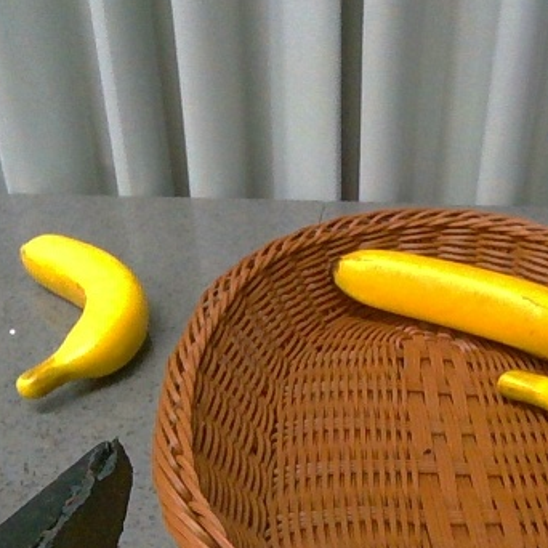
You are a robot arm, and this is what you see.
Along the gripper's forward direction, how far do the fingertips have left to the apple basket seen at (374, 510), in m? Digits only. 0.123
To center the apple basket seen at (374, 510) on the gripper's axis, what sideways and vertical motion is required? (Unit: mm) right: 17 and down: 147
